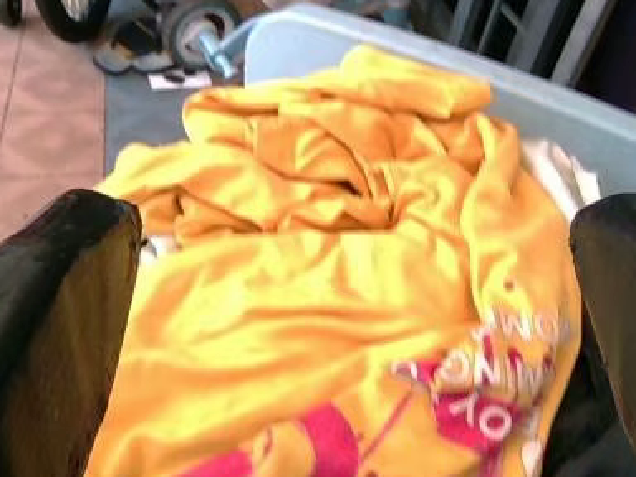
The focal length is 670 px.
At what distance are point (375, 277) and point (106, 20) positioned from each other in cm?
133.8

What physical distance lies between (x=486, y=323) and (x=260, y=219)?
10.3cm

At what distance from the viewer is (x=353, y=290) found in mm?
273

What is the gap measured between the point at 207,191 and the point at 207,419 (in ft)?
0.344

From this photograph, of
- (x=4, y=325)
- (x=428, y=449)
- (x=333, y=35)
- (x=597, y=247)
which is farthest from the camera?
(x=333, y=35)

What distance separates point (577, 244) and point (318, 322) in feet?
0.523

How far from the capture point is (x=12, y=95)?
1311mm

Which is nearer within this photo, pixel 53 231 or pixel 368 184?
pixel 53 231

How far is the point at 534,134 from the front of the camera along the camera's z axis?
325mm

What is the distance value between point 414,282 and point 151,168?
5.12 inches

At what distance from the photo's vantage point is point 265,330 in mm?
256

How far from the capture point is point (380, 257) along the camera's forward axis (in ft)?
0.918

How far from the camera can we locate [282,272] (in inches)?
10.97

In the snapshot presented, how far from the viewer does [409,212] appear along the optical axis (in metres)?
0.296

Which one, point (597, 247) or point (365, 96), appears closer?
point (597, 247)

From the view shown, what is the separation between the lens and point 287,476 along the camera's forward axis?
22.2cm

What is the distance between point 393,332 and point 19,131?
117.1 centimetres

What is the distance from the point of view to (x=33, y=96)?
1.321 metres

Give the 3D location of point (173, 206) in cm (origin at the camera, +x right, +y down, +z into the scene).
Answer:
(-6.5, -1.5, 30.2)

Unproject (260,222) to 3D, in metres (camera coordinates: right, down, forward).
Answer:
(-0.025, -0.007, 0.293)

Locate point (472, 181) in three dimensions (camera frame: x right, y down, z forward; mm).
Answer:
(69, -26, 299)

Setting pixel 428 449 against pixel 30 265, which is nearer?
pixel 30 265

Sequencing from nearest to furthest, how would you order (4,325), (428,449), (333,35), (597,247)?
(4,325), (597,247), (428,449), (333,35)
